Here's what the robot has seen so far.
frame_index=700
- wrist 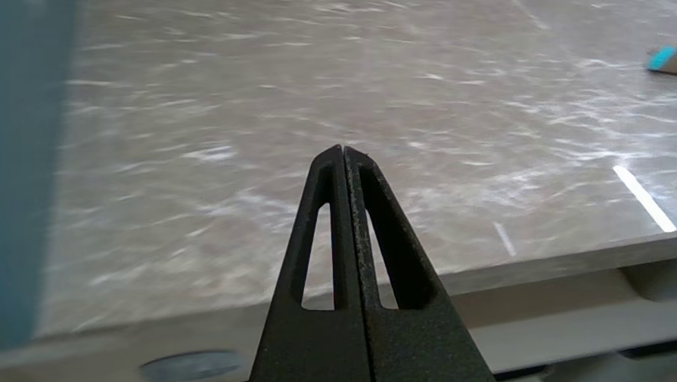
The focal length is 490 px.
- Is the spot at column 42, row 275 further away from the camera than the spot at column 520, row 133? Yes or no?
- No.
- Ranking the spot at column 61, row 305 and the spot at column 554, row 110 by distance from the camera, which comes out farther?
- The spot at column 554, row 110.
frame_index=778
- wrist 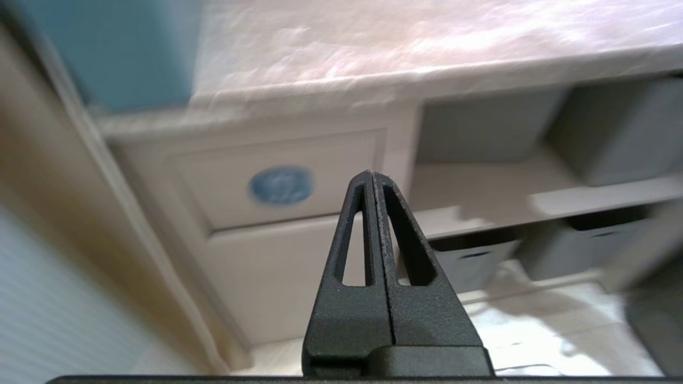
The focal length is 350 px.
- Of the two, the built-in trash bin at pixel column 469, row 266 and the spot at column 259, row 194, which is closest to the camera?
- The spot at column 259, row 194.
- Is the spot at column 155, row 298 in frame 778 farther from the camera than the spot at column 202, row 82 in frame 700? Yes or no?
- Yes.
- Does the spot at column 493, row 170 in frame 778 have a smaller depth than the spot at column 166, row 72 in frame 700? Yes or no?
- No.
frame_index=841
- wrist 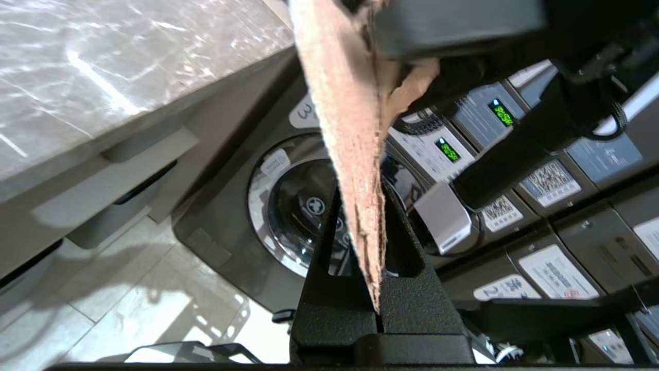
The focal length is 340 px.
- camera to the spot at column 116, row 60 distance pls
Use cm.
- 40.2 centimetres.
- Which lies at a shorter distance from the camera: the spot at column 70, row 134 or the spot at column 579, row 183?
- The spot at column 70, row 134.
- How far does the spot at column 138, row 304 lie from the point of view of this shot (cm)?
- 107.2 centimetres.
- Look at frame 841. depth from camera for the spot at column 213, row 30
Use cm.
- 58.9 centimetres.
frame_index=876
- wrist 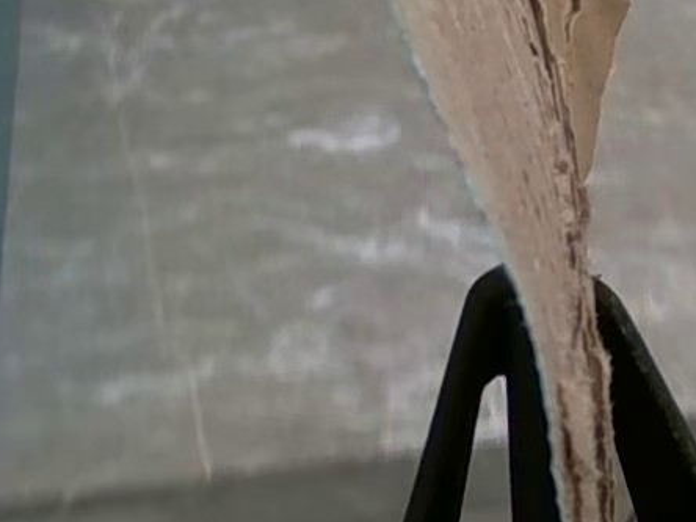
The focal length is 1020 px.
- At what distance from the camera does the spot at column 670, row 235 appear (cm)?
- 35.3 centimetres.
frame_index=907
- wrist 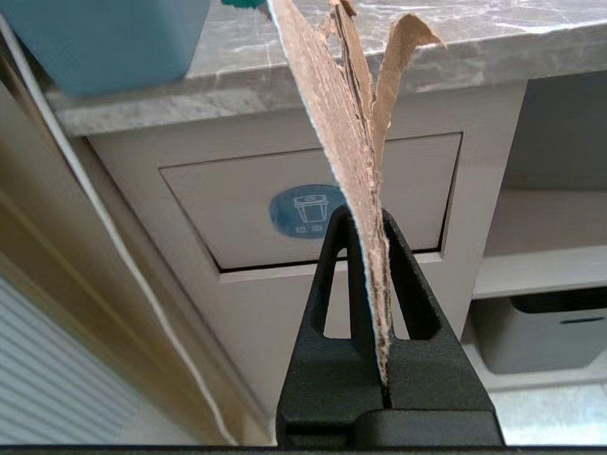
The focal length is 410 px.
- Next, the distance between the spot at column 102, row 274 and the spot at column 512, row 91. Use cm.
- 46.1 centimetres.
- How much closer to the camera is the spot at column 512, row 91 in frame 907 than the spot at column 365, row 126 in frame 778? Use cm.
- 14.4 centimetres.
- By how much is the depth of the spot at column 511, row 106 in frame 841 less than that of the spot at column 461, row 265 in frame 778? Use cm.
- 30.9 centimetres.
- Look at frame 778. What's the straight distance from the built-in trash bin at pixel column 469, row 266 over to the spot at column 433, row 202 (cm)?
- 25.8 centimetres.
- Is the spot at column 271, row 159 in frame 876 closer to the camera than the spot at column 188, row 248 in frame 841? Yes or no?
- Yes.
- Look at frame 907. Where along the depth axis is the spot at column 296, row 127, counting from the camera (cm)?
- 37.6 centimetres.
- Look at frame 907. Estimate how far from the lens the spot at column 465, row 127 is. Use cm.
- 37.8 centimetres.
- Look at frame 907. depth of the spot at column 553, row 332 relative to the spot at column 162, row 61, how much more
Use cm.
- 46.4 centimetres.
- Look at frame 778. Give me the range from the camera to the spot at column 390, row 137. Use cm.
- 51.8 centimetres.
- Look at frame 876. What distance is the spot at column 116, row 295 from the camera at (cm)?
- 34.5 centimetres.
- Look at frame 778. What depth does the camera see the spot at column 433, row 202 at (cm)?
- 83.7 centimetres.
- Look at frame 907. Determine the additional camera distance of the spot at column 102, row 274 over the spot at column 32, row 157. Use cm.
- 12.7 centimetres.
